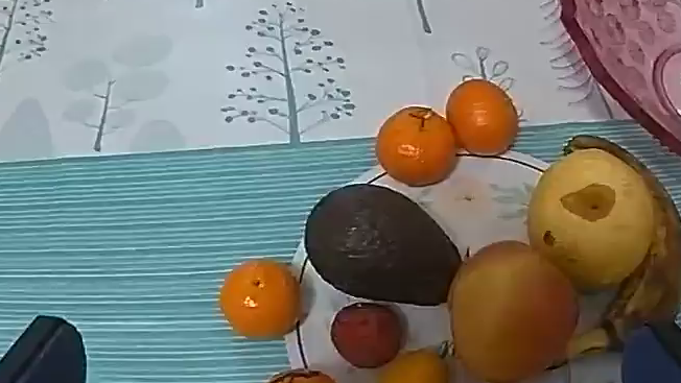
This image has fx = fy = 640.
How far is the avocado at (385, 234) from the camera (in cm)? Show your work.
Real size ≈ 5.4 cm
Endpoints: (362, 297), (401, 193)
Size in pixels = √((401 − 362)² + (297 − 193)²) = 111 px
Distance from the camera = focal length × real size / size in pixels = 640 × 5.4 / 111 = 31.1 cm
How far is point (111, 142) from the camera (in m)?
0.395
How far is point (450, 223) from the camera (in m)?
0.360
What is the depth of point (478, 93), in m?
0.365
